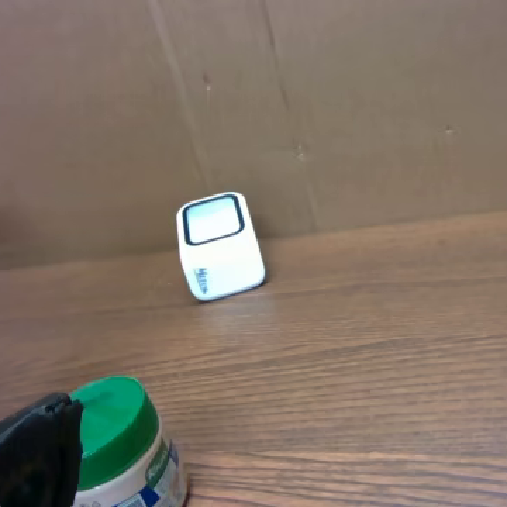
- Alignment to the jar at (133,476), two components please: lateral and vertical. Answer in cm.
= left: 10.7 and down: 15.0
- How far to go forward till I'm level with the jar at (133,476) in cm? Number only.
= 10.7
